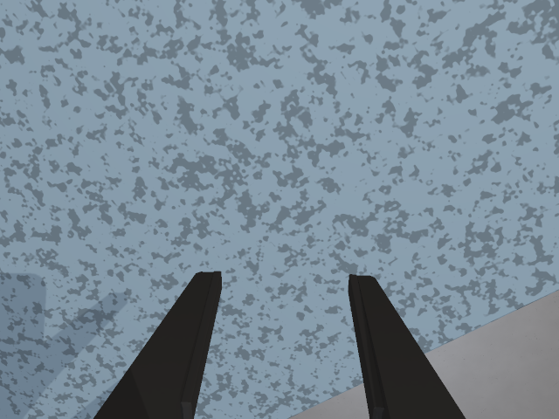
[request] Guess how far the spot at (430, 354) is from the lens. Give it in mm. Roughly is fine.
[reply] The spot at (430, 354) lies at roughly 1059 millimeters from the camera.
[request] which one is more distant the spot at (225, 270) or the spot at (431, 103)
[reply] Between the spot at (225, 270) and the spot at (431, 103), the object deeper in the scene is the spot at (225, 270).
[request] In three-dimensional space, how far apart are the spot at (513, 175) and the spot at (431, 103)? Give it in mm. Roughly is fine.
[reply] The estimated distance from the spot at (431, 103) to the spot at (513, 175) is 34 millimeters.
